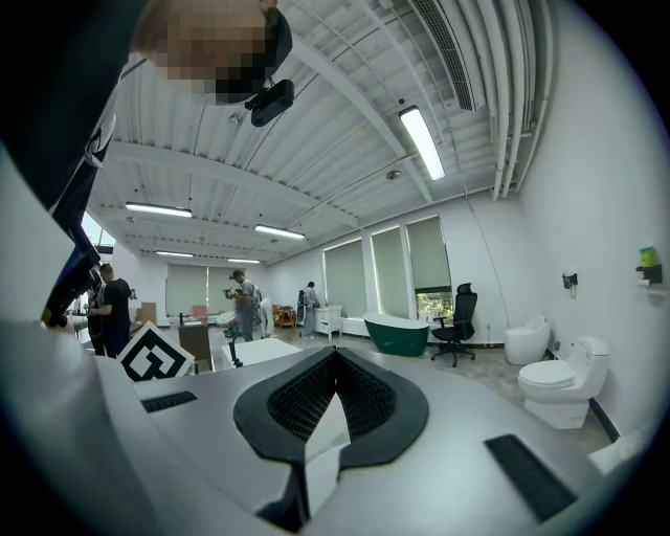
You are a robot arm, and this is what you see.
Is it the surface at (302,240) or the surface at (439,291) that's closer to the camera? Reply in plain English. Looks like the surface at (439,291).
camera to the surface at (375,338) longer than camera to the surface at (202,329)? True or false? True
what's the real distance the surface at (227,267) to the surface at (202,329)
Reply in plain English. The distance is about 4.27 m.
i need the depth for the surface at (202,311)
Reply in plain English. I'd estimate 4.74 m.
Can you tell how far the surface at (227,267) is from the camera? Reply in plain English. Approximately 5.50 m.
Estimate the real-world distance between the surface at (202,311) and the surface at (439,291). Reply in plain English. I get 7.27 m.
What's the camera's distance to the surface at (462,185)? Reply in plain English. The depth is 2.12 m.
